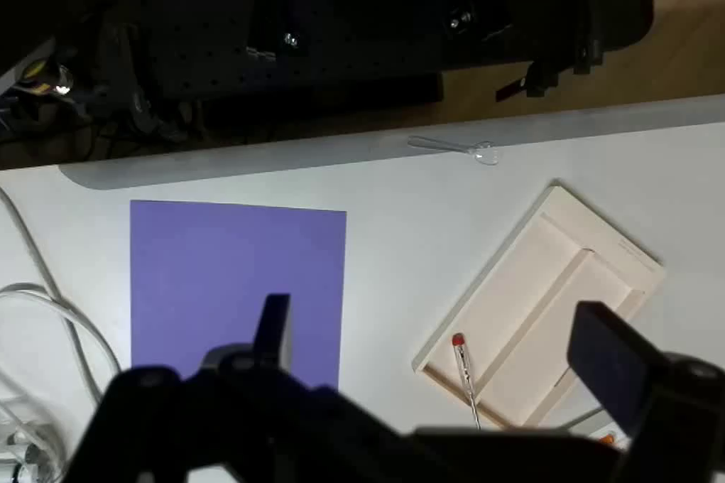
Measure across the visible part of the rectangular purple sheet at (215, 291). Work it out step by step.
Physical size ≈ 25.9 cm
Opposite edges: (130, 287), (342, 299)
Size in the image = √((342 − 130)² + (299 − 287)²) = 212 px
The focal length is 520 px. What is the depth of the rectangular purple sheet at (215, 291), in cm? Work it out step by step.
Depth = focal length × physical size / size in the image = 520 × 25.9 / 212 = 63.5 cm
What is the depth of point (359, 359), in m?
0.673
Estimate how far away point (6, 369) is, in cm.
63.6
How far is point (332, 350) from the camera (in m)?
0.668
